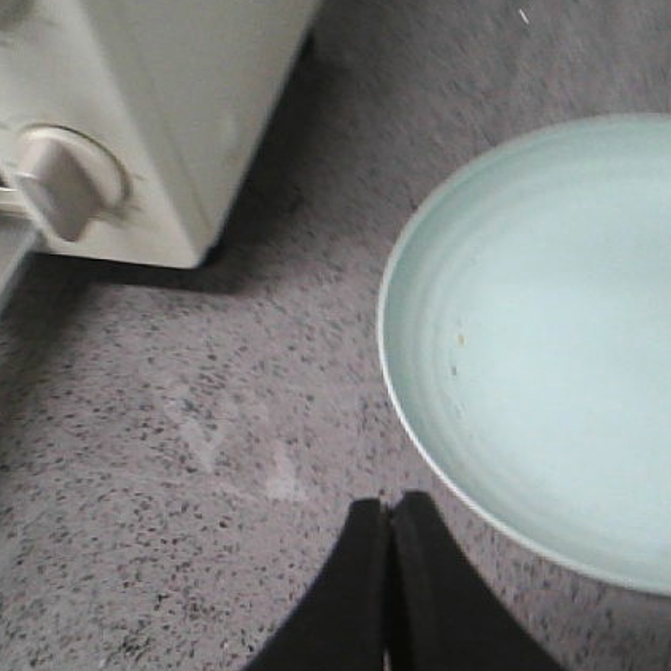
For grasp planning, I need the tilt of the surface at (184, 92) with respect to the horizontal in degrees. 89
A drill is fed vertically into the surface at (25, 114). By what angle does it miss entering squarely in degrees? 89
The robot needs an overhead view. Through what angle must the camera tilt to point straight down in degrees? 36
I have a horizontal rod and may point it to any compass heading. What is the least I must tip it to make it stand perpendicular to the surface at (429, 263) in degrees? 37
